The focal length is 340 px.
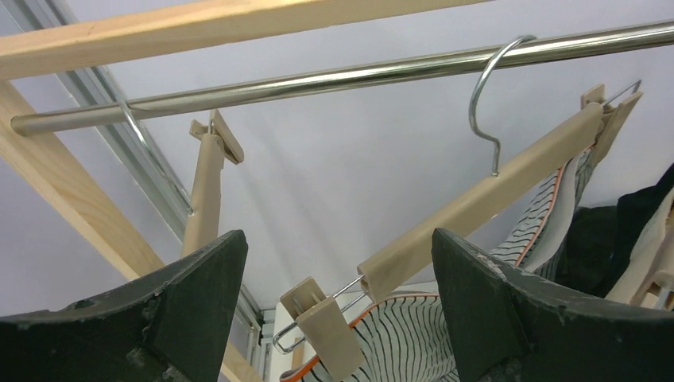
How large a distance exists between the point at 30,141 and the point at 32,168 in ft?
0.045

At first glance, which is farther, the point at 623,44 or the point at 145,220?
the point at 145,220

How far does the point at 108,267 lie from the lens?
14.15 inches

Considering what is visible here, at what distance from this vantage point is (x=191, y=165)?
18.67 inches

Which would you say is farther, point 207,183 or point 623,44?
point 207,183

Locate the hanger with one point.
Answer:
[485,195]

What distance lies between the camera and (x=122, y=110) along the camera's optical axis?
0.517 ft

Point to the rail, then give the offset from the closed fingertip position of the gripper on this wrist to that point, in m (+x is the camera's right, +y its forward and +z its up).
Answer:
[334, 76], offset (-0.002, 0.001, 0.069)

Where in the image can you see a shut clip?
[318,322]

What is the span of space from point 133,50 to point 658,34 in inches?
8.23

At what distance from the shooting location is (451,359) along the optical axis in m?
0.316

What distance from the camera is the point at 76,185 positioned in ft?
0.647

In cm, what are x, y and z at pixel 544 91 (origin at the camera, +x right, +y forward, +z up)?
(26.2, 44.1, 13.0)

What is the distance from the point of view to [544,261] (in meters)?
0.223

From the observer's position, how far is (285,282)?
0.670m

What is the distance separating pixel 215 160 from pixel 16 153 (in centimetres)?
10.9

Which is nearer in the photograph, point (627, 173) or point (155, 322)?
point (155, 322)

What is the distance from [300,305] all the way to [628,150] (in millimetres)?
575

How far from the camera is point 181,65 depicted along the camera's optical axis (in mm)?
389

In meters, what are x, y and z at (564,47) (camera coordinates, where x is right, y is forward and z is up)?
(0.091, 0.138, 0.059)
